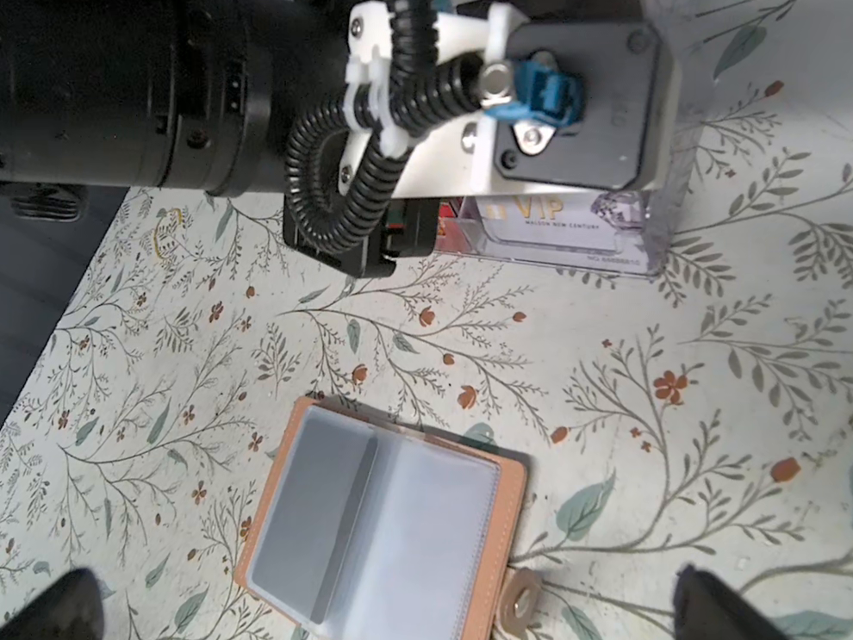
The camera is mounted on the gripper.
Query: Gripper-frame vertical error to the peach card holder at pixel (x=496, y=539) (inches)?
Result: down: 4.8 in
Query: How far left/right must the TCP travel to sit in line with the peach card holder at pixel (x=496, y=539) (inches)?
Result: right: 1.9 in
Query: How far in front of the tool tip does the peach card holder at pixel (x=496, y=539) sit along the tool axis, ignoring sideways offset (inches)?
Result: approximately 4.5 in
